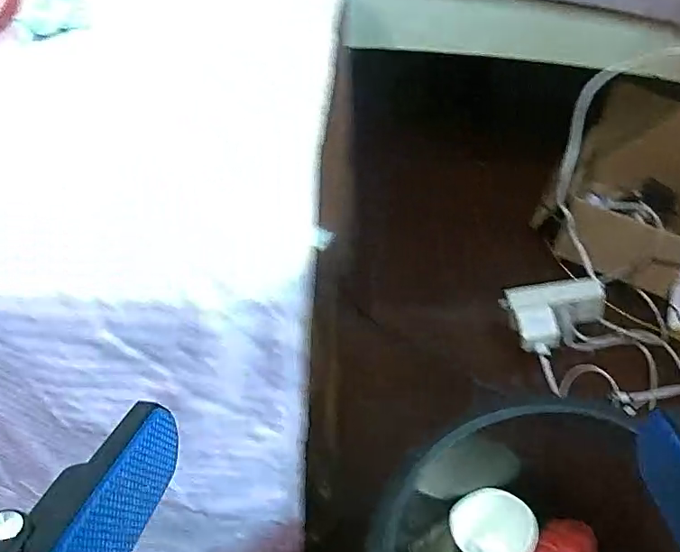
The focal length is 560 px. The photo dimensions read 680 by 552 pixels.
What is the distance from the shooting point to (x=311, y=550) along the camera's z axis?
0.52 meters

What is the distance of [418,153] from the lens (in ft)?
3.33

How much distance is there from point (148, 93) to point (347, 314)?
19.98 inches

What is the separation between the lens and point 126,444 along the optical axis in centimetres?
9.4

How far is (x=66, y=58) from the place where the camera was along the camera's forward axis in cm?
31.6

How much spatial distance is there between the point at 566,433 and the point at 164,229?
0.33 metres

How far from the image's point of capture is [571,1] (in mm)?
662

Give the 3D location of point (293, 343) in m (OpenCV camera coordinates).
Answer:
(-0.019, 0.027, 0.225)

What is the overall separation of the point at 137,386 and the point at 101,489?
0.535 ft

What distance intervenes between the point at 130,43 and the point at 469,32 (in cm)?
54.1

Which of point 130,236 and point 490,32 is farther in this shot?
point 490,32

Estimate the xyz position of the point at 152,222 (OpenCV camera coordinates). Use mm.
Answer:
(-71, -19, 200)

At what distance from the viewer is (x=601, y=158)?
0.90 metres

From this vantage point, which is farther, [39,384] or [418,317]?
[418,317]

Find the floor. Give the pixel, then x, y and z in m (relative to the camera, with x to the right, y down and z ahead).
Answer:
(453,220), at (0.183, -0.090, 0.882)

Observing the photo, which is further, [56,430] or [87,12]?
[87,12]

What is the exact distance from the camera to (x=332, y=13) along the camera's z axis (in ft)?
1.16

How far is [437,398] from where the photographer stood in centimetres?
65.1
